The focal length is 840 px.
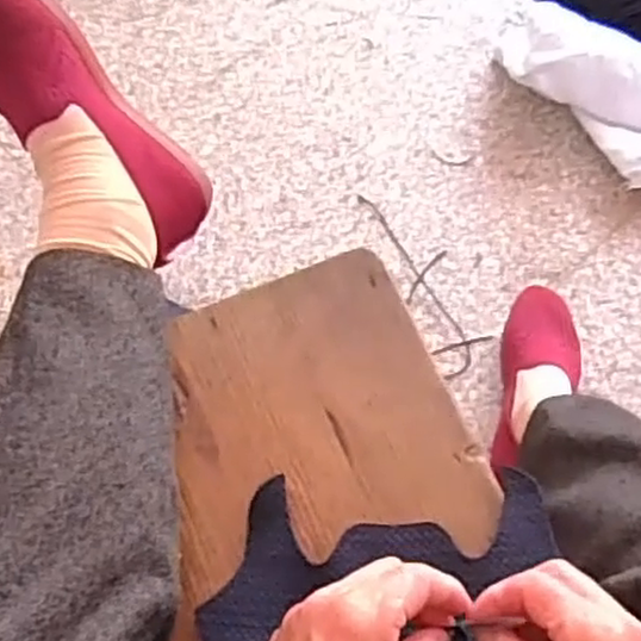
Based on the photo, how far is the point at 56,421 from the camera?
446 mm

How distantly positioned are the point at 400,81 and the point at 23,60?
71.3cm

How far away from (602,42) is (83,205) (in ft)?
2.457

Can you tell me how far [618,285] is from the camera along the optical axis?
3.217ft

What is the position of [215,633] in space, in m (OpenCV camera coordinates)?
(-0.056, 0.166, 0.446)

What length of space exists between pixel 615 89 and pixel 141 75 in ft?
2.172

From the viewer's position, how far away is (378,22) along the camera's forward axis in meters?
1.237

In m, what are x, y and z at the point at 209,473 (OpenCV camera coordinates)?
(-0.066, 0.090, 0.498)

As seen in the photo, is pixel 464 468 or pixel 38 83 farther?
pixel 38 83

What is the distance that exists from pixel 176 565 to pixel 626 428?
412mm

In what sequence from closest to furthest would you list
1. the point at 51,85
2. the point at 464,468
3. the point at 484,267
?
the point at 464,468, the point at 51,85, the point at 484,267

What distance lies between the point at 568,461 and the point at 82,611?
1.567ft

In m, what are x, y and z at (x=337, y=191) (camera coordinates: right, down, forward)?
(0.023, -0.170, 1.101)

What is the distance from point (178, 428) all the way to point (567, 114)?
0.793 m

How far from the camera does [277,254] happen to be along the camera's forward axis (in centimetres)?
106.4

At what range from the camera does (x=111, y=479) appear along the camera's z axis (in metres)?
0.436

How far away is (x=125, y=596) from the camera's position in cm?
41.3

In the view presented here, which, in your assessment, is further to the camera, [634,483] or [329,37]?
[329,37]

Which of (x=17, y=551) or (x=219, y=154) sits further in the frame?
(x=219, y=154)

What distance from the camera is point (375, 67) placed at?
1196 millimetres

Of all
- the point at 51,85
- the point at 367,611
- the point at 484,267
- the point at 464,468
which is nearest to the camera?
the point at 367,611

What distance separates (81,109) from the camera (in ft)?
1.796

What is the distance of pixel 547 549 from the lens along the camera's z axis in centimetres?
44.8
